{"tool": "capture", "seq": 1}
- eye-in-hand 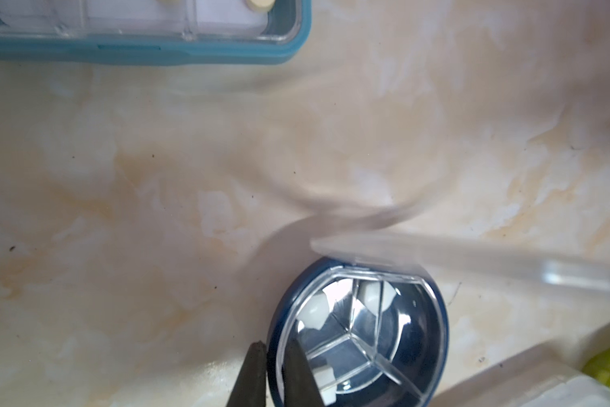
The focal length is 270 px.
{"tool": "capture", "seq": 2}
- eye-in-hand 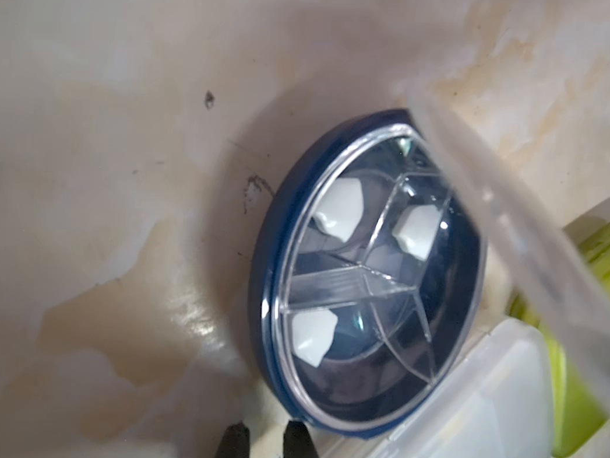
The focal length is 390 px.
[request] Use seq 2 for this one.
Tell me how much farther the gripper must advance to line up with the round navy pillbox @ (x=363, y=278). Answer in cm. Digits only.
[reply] 2.4
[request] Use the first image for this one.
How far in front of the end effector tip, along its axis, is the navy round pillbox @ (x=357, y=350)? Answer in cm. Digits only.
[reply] 1.5
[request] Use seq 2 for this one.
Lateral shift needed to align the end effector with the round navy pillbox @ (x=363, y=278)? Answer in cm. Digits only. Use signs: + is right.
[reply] +2.8
